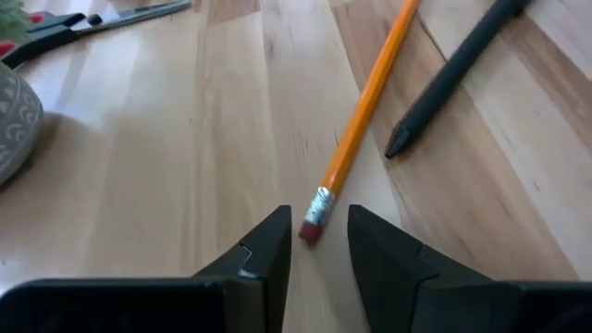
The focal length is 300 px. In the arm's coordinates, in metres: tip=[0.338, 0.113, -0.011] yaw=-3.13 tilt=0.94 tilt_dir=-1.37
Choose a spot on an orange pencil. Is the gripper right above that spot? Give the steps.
Orange pencil: at (331, 184)
Spot straight below the gripper: (327, 223)
Error right in the picture ≈ 0.003 m
Error up in the picture ≈ 0.016 m
Picture right, in the arm's axes = (cos(yaw), sin(yaw)) = (cos(-3.13), sin(-3.13)) = (-1.000, -0.012)
Picture up, in the arm's axes = (-sin(yaw), cos(yaw)) = (0.012, -1.000)
Move = error right × picture right + error up × picture up = 0.003 × (-1.000, -0.012) + 0.016 × (0.012, -1.000) = (-0.003, -0.016) m
Goal = tip + move = (0.338, 0.113) + (-0.003, -0.016) = (0.335, 0.097) m
Length of the move = √((-0.003)² + (-0.016)²) = 0.016 m
Lined up (within 0.02 m)? 0.016 < 0.02, so yes
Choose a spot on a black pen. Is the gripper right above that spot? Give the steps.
Black pen: at (440, 92)
Spot straight below the gripper: (327, 223)
Error right in the picture ≈ 0.053 m
Error up in the picture ≈ 0.053 m
Picture right, in the arm's axes = (cos(yaw), sin(yaw)) = (cos(-3.13), sin(-3.13)) = (-1.000, -0.012)
Picture up, in the arm's axes = (-sin(yaw), cos(yaw)) = (0.012, -1.000)
Move = error right × picture right + error up × picture up = 0.053 × (-1.000, -0.012) + 0.053 × (0.012, -1.000) = (-0.052, -0.054) m
Goal = tip + move = (0.338, 0.113) + (-0.052, -0.054) = (0.286, 0.059) m
Length of the move = √((-0.052)² + (-0.054)²) = 0.075 m
Lined up (within 0.02 m)? 0.075 ≥ 0.02, so no
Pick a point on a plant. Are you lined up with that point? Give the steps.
Plant: at (15, 22)
Spot straight below the gripper: (327, 223)
Error right in the picture ≈ -0.136 m
Error up in the picture ≈ 0.094 m
Picture right, in the arm's axes = (cos(yaw), sin(yaw)) = (cos(-3.13), sin(-3.13)) = (-1.000, -0.012)
Picture up, in the arm's axes = (-sin(yaw), cos(yaw)) = (0.012, -1.000)
Move = error right × picture right + error up × picture up = -0.136 × (-1.000, -0.012) + 0.094 × (0.012, -1.000) = (0.137, -0.092) m
Goal = tip + move = (0.338, 0.113) + (0.137, -0.092) = (0.475, 0.021) m
Length of the move = √(0.137² + (-0.092)²) = 0.165 m
Lined up (within 0.02 m)? 0.165 ≥ 0.02, so no
